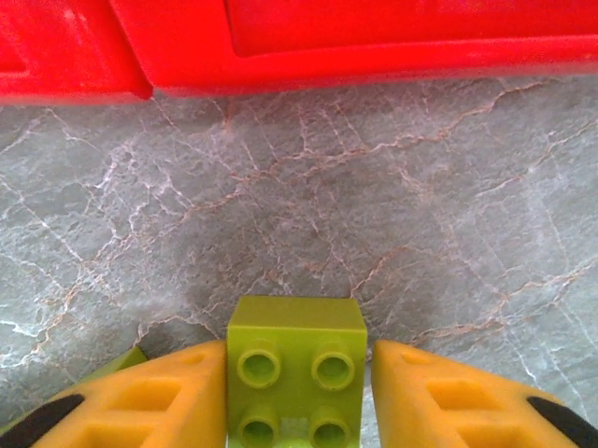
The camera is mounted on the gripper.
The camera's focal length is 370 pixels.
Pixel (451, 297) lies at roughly 99mm from the camera.
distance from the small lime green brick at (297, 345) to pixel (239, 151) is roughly 49mm
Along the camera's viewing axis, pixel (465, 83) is 90mm out.
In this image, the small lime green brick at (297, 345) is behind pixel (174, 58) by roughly 26mm.
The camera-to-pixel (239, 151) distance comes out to 93mm.
